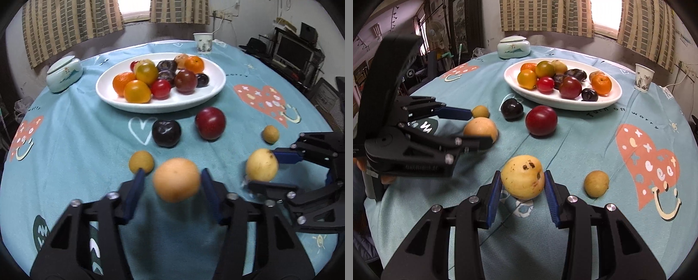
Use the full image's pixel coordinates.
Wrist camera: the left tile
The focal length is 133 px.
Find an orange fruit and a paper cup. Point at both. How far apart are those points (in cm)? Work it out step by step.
Orange fruit: pixel (176, 180), depth ≈ 10.7 cm
Paper cup: pixel (202, 43), depth ≈ 37.2 cm
Gap across the image ≈ 37.8 cm
Depth gap = 37.2 − 10.7 = 26.5 cm
Distance = √(gap across the image² + depth gap²) = √(37.8² + 26.5²) = 46.2 cm
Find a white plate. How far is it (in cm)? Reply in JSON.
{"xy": [212, 94], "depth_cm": 17.3}
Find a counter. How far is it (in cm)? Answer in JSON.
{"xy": [71, 133], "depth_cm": 17.1}
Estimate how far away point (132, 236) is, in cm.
9.4
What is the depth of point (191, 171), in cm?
11.4
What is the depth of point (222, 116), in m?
0.150
